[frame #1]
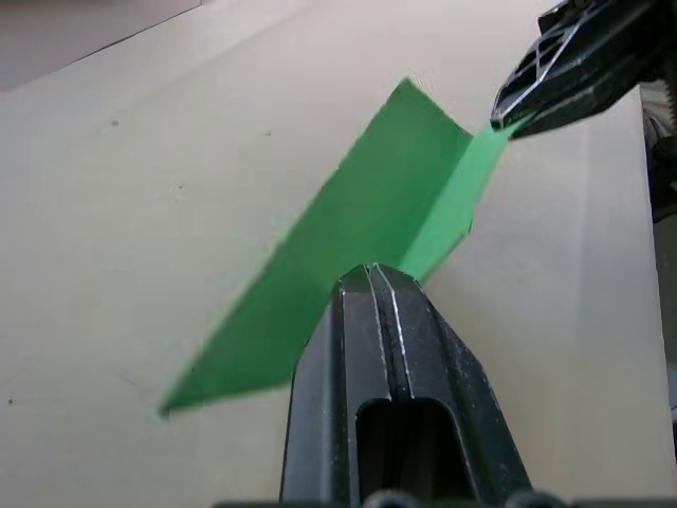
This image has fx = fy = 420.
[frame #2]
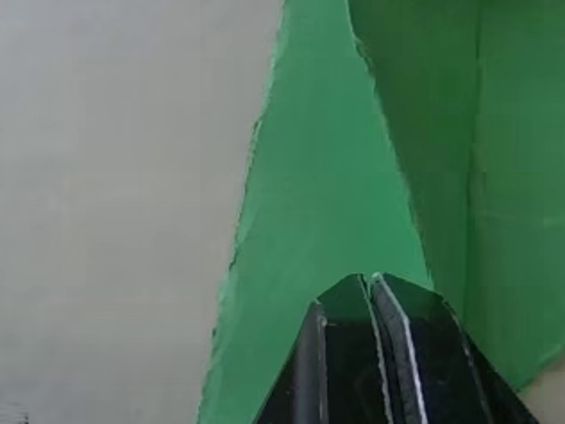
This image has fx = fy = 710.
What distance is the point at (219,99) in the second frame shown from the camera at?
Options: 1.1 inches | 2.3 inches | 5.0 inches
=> 5.0 inches
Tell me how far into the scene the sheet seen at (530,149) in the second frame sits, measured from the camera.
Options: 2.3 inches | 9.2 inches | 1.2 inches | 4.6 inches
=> 4.6 inches
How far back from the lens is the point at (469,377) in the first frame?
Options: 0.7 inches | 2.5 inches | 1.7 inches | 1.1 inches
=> 2.5 inches
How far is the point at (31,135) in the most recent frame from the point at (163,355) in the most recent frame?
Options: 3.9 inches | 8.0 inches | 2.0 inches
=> 2.0 inches
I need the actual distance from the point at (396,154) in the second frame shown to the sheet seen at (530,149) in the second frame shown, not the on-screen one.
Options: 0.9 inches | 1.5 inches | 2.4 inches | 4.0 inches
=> 0.9 inches
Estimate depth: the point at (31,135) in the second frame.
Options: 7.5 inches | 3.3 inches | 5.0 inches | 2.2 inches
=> 5.0 inches
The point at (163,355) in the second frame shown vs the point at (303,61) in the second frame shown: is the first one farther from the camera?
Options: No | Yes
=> No
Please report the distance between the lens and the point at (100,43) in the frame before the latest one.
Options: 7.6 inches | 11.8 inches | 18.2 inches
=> 11.8 inches
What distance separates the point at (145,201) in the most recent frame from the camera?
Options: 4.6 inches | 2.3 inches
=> 4.6 inches
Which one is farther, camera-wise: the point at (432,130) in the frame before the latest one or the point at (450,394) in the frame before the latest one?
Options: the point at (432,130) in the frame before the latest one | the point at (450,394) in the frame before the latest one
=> the point at (432,130) in the frame before the latest one
